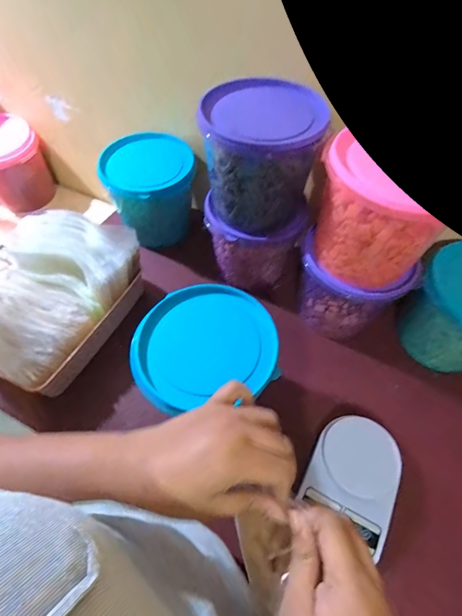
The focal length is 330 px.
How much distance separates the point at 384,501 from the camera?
0.519 meters

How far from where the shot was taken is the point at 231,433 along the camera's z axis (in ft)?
0.779

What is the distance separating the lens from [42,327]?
0.590 metres

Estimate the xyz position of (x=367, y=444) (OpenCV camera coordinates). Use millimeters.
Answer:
(231, 230, 554)

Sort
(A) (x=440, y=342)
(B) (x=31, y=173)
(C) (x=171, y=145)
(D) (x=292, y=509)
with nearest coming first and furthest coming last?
(D) (x=292, y=509) < (A) (x=440, y=342) < (C) (x=171, y=145) < (B) (x=31, y=173)

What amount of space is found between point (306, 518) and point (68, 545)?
14.8 centimetres

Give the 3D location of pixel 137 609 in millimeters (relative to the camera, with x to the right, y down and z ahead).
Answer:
(-46, 148, 161)

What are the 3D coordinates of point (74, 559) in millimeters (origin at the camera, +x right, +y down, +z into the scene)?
(-75, 120, 158)

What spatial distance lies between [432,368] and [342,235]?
1.196ft

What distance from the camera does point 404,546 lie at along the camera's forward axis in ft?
1.772

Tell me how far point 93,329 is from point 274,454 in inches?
18.78

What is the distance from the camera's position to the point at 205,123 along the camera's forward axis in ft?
1.664

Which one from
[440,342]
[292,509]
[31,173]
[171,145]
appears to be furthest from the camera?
[31,173]

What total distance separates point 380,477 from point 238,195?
519mm

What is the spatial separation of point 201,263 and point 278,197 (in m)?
0.470

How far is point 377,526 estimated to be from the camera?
50.7cm

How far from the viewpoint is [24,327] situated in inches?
23.07

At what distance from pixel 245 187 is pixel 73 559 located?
503 millimetres

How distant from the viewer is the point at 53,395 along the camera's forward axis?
1.976 feet

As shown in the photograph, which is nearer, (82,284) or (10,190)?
(82,284)

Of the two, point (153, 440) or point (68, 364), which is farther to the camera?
point (68, 364)

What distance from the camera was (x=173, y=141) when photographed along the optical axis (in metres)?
0.728

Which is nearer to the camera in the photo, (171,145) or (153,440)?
(153,440)
